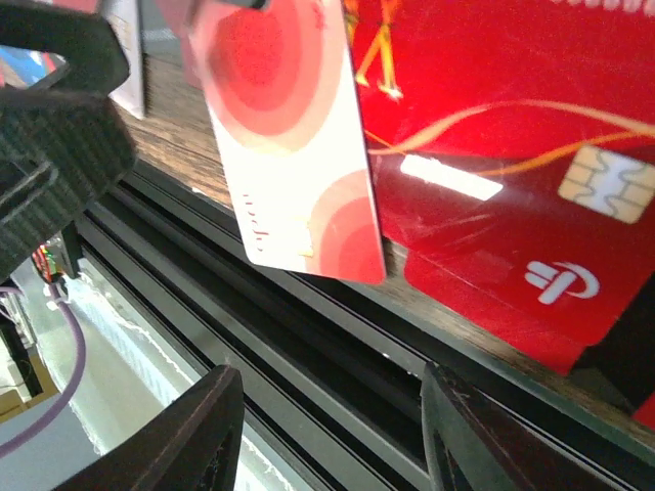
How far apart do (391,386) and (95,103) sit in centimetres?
10.0

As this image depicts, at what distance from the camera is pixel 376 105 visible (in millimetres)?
78

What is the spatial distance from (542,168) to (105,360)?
1.258 feet

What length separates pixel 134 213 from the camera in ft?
0.653

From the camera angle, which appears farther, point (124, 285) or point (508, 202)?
point (124, 285)

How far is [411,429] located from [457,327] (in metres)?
0.044

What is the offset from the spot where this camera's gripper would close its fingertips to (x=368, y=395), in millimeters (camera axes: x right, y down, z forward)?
(12, 11, 26)

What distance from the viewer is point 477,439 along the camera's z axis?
0.065m

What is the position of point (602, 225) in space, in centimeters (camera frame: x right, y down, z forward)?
(4.1, -0.3, 5.9)

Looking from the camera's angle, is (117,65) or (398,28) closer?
(398,28)

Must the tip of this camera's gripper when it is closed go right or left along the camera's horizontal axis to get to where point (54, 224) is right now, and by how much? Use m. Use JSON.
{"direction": "left", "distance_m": 0.058}

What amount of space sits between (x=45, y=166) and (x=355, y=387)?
99mm

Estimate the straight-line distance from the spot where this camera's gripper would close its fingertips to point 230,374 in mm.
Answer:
24

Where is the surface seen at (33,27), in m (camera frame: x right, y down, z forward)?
(-0.070, -0.052, 0.094)

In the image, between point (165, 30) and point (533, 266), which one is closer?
point (533, 266)

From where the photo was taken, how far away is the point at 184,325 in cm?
18.9

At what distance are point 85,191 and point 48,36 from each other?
4.7 cm

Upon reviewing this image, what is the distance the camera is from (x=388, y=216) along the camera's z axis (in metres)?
0.086

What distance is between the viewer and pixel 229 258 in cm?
15.4

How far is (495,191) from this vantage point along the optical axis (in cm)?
6.8

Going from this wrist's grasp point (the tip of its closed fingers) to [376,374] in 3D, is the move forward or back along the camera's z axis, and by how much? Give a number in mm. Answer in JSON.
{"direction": "forward", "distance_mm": 22}

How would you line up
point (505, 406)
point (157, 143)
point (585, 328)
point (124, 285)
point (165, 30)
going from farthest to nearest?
point (124, 285), point (157, 143), point (165, 30), point (505, 406), point (585, 328)

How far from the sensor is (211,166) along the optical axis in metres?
0.128

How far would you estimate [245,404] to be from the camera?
0.175 metres

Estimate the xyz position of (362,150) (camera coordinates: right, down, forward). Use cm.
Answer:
(0.8, -2.0, 8.4)

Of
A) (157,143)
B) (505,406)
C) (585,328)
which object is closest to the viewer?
(585,328)
